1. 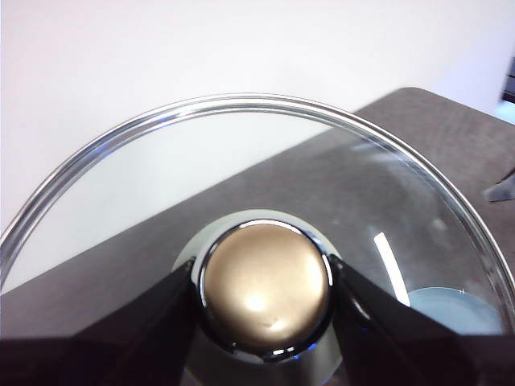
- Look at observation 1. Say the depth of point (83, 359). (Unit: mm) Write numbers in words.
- sixty millimetres
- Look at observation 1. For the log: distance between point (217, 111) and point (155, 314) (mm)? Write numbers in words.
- one hundred thirty-one millimetres
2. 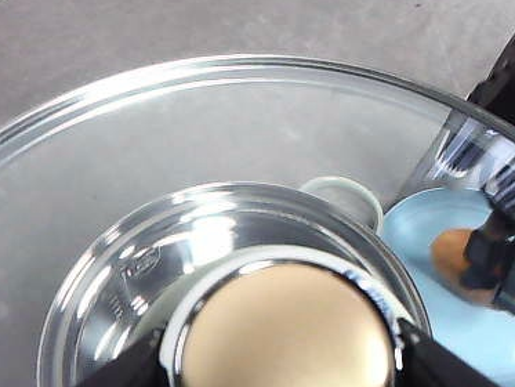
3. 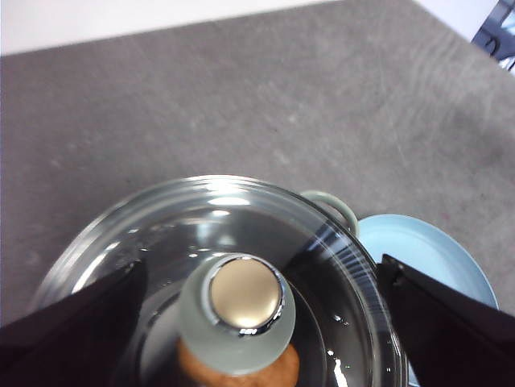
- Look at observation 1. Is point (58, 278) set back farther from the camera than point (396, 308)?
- yep
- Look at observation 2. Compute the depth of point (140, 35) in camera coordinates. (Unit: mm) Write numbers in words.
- seven hundred twenty-three millimetres
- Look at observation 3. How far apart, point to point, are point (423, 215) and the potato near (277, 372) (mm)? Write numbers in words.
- three hundred forty-eight millimetres
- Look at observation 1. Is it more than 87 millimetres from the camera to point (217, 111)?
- yep
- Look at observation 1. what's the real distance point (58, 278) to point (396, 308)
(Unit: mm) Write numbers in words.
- seven hundred eighty-three millimetres
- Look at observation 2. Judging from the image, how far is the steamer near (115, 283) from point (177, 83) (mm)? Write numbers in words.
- sixty-seven millimetres
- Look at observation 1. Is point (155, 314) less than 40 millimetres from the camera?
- nope
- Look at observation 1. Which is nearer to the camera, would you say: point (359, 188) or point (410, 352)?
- point (410, 352)
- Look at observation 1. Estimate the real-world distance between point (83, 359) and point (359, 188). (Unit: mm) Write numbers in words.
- seven hundred eighty-seven millimetres
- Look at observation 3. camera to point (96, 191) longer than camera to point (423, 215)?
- nope
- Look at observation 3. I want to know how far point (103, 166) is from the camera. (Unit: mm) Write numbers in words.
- four hundred sixty-one millimetres
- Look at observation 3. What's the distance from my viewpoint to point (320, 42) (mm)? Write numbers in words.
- seven hundred twenty-one millimetres
